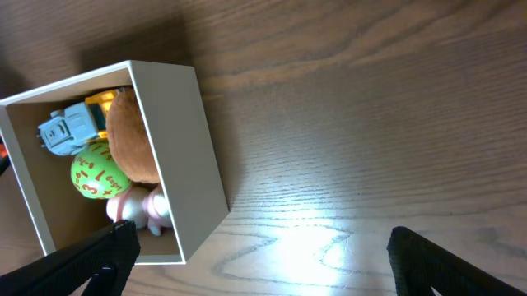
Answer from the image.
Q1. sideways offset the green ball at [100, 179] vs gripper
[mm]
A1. 180 left

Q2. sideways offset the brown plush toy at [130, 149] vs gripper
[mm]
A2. 126 left

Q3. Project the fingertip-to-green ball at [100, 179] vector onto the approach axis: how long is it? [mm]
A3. 180

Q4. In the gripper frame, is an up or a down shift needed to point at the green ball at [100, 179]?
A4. down

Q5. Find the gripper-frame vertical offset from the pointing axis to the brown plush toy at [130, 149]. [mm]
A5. 36 down

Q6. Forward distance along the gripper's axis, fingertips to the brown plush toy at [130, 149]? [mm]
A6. 158

